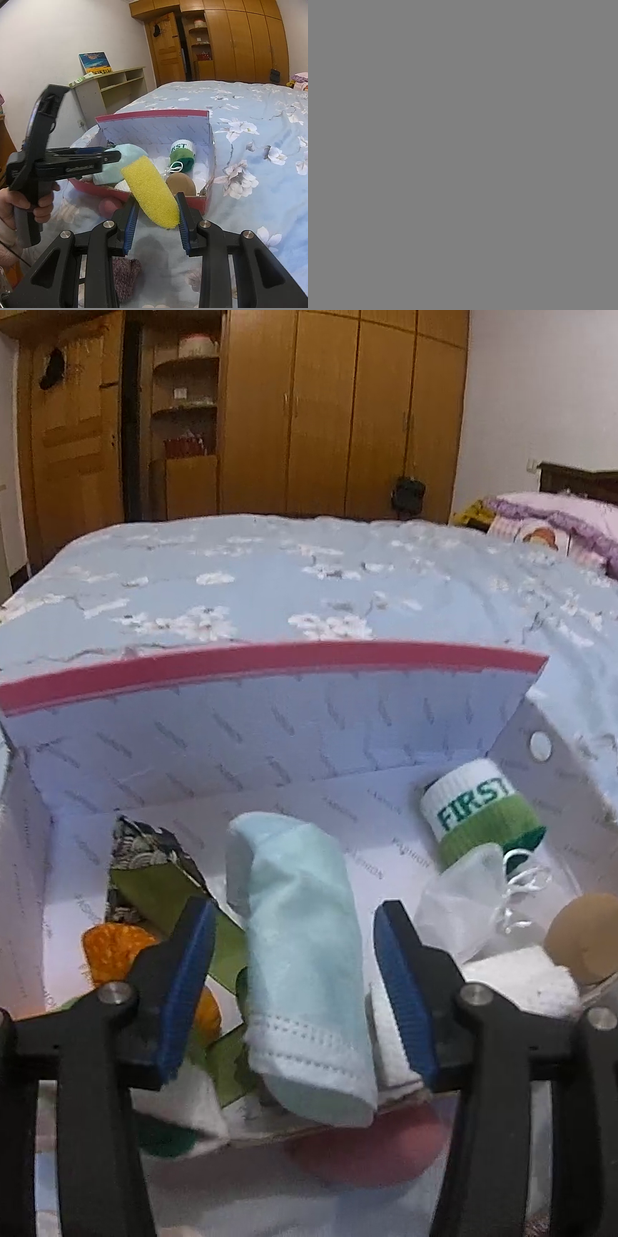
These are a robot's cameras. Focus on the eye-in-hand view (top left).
Looking at the box at x=200, y=203 and the surface at x=143, y=45, the camera sits closer to the box at x=200, y=203.
In camera coordinates, the surface at x=192, y=247 has a depth of 62 millimetres.
Measured from the camera, the closer of the yellow sponge at x=150, y=189 and the surface at x=157, y=82 is the yellow sponge at x=150, y=189.
Between the surface at x=179, y=177 and the surface at x=239, y=68, the greater distance from the camera belongs to the surface at x=239, y=68.
From where the picture was taken, the surface at x=116, y=151 is about 228 millimetres away.
The picture puts the surface at x=248, y=88 at a depth of 848 millimetres.
